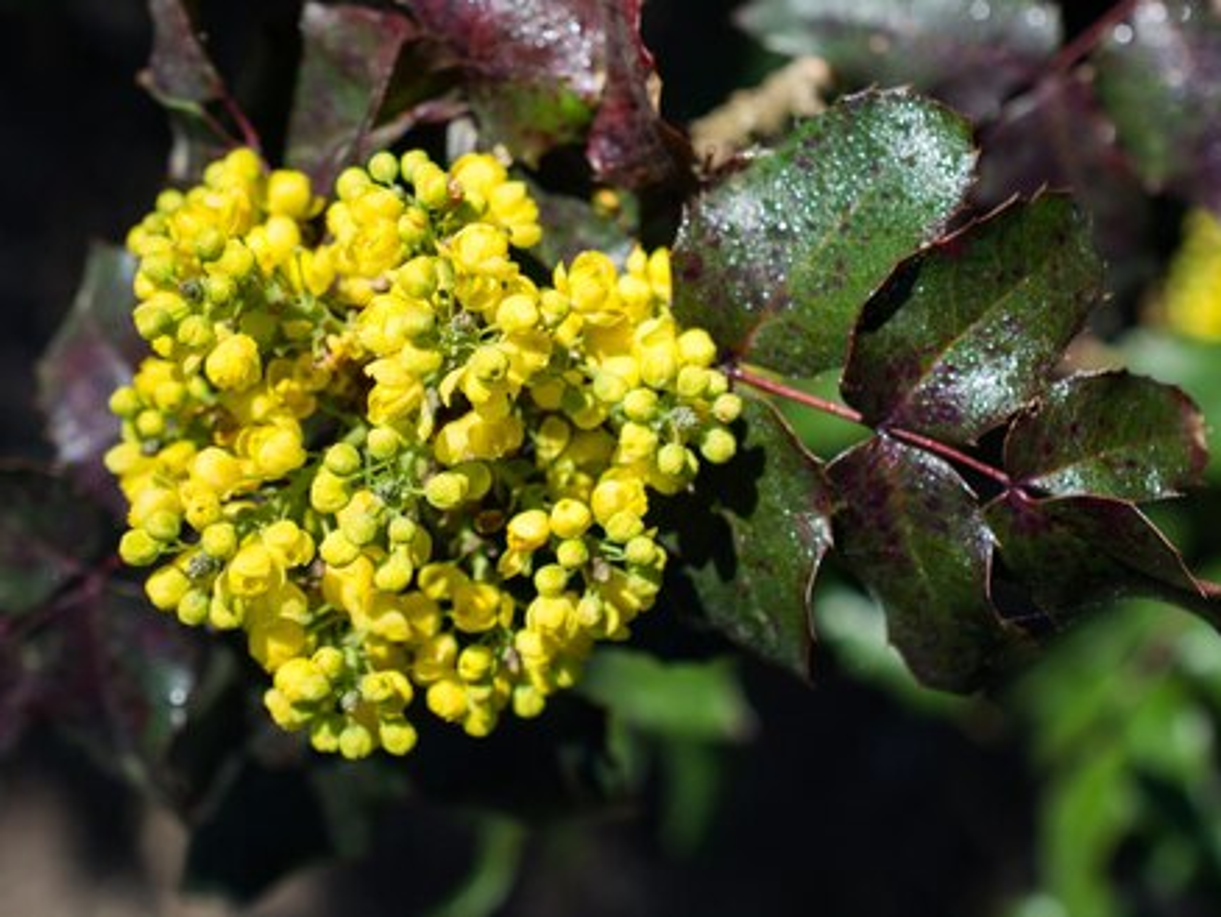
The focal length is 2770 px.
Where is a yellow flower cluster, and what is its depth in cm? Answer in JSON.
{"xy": [400, 441], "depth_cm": 32.6}
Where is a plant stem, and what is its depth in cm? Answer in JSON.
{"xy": [859, 419], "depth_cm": 34.6}
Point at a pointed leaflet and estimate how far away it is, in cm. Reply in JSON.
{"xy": [1141, 567], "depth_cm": 32.3}
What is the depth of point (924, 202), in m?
0.336
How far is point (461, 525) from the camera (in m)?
0.340
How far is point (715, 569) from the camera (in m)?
0.347
